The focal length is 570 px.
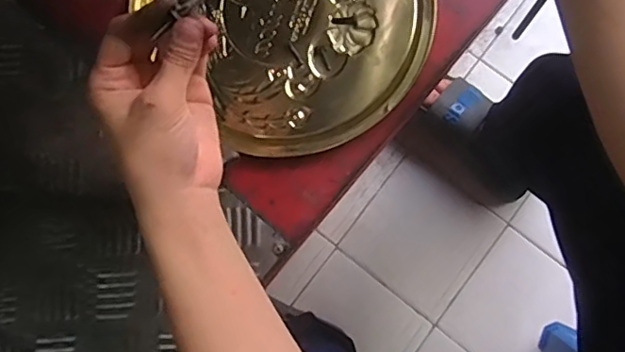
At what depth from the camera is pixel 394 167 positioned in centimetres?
92.0

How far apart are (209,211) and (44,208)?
0.663 feet

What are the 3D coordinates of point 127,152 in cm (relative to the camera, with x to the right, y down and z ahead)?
(-10.5, -1.5, 34.5)

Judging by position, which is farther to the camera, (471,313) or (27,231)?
(471,313)

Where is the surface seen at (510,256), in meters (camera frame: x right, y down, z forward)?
(0.315, 0.125, 0.892)

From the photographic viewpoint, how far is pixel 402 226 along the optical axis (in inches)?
36.15

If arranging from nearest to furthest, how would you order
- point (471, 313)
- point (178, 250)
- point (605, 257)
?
point (178, 250) → point (605, 257) → point (471, 313)

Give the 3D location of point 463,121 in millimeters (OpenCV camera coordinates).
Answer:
(225, -82, 826)

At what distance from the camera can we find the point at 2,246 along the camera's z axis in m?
0.501

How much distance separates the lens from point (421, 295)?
0.902 m

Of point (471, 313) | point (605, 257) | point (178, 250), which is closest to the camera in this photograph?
point (178, 250)

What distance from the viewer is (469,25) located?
18.92 inches

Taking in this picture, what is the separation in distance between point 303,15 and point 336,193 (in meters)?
0.158

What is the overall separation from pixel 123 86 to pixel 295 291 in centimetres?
60.5

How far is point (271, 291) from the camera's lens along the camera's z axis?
0.919 metres

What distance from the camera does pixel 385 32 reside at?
1.592 feet

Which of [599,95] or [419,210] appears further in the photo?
[419,210]

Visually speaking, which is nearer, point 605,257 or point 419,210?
point 605,257

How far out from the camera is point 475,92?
0.854m

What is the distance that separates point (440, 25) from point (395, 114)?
0.089 metres

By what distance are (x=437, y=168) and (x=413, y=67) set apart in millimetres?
446

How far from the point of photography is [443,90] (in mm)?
858

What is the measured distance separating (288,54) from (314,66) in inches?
0.96
